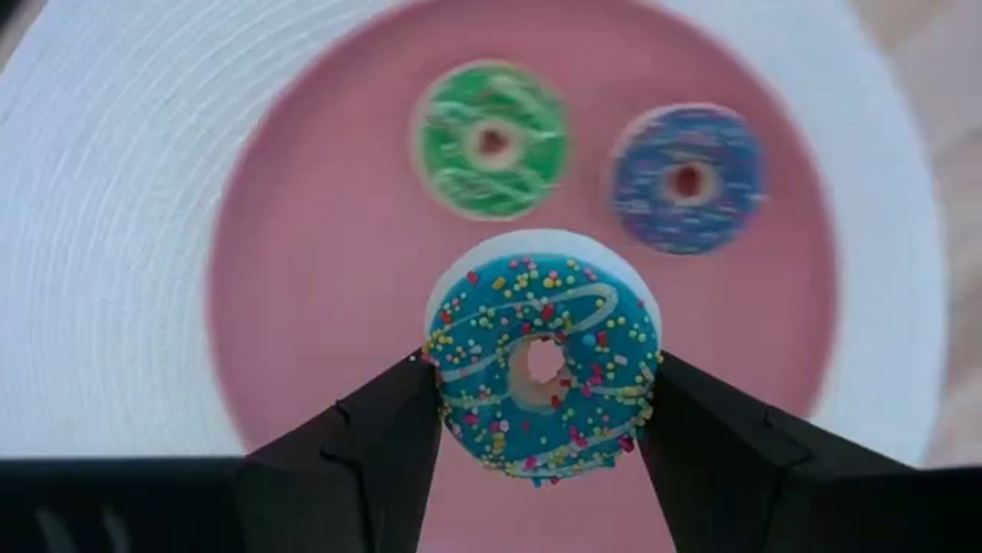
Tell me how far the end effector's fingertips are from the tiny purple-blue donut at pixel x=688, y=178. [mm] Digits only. 87
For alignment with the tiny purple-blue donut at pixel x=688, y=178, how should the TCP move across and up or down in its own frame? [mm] 51 to the right; 32 up
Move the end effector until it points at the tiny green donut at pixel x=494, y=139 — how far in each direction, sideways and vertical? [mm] 10 to the left; 44 up
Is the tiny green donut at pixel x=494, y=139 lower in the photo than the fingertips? no
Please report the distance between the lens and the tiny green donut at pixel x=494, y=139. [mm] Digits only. 154
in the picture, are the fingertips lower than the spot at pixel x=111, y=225 yes
